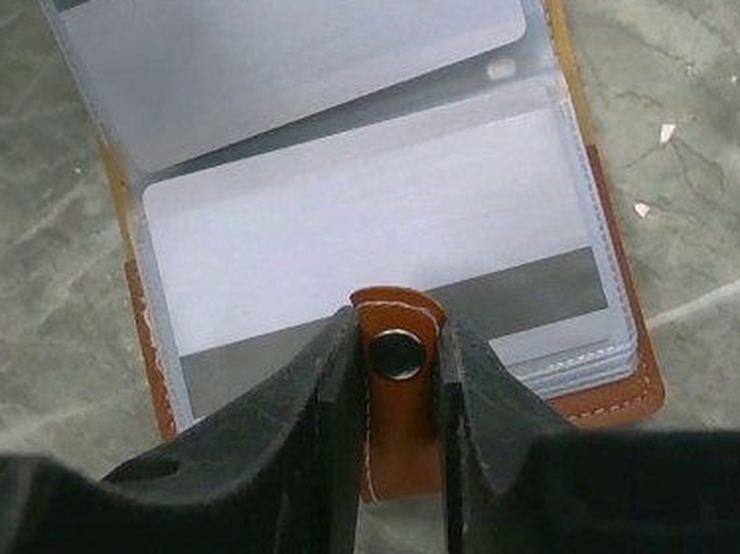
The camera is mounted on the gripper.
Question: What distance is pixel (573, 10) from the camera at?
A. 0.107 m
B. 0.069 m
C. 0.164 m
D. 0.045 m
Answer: C

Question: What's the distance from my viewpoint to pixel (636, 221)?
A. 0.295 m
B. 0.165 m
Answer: B

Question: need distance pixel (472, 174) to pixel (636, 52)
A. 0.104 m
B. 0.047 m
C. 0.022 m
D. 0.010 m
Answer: B

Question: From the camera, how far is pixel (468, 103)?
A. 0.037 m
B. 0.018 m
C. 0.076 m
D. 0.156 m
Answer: D

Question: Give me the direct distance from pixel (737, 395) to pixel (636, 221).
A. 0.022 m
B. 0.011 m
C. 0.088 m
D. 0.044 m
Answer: D

